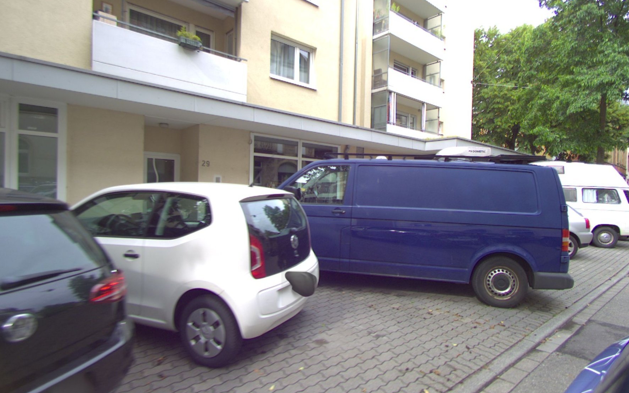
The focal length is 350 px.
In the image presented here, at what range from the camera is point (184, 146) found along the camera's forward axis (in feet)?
33.5

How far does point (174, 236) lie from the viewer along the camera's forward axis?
307 centimetres

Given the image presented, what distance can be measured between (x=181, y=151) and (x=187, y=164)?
25.1 inches

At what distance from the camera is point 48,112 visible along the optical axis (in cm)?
833

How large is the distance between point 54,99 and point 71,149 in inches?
40.0

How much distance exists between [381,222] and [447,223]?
89 centimetres

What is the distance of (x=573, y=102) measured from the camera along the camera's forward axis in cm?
1351

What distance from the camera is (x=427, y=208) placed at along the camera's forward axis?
4860 millimetres

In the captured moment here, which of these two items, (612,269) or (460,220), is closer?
(460,220)

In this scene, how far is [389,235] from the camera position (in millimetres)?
4937

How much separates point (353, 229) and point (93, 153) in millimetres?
6351

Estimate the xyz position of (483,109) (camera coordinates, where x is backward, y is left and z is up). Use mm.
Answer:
(-28913, -13899, 6840)

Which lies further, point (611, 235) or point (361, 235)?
point (611, 235)

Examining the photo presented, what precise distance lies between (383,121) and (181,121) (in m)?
11.5

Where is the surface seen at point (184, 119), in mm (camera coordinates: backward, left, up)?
(-9051, 3344, 1909)

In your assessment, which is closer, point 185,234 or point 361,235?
point 185,234

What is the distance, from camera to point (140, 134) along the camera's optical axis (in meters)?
8.47

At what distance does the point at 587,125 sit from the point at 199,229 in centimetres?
1737

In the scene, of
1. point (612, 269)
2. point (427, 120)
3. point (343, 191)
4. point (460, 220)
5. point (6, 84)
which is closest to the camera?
point (460, 220)

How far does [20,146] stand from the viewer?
23.0ft

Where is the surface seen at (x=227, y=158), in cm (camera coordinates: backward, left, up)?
(-1004, 248, 104)

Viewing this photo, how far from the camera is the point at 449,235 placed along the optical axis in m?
4.78

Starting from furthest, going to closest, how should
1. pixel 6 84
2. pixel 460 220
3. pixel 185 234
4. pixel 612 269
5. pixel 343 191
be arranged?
1. pixel 612 269
2. pixel 6 84
3. pixel 343 191
4. pixel 460 220
5. pixel 185 234
